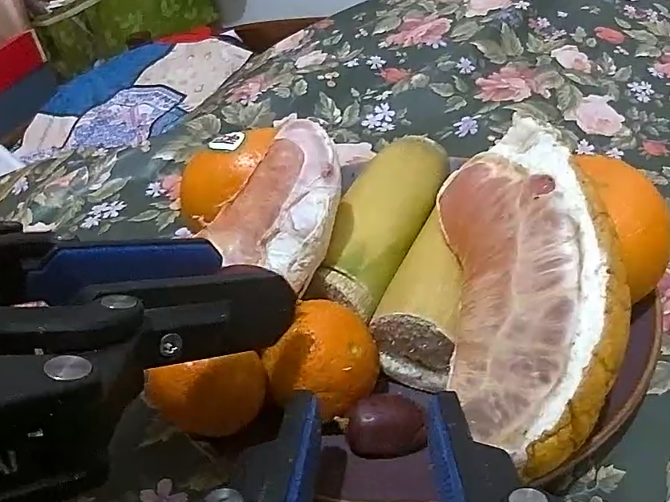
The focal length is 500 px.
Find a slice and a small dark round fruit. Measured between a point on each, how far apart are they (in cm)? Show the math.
Slice: pixel (542, 337), depth ≈ 11.2 cm
Small dark round fruit: pixel (385, 423), depth ≈ 13.1 cm
Offset in the image plane ≈ 4.4 cm
Depth offset = 13.1 − 11.2 = 1.9 cm
Total distance = √(offset in the image plane² + depth offset²) = √(4.4² + 1.9²) = 4.8 cm
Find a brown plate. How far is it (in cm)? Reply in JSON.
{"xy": [354, 485], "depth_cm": 12.4}
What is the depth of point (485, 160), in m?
0.165
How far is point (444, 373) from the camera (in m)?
0.153
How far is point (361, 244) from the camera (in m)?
0.176
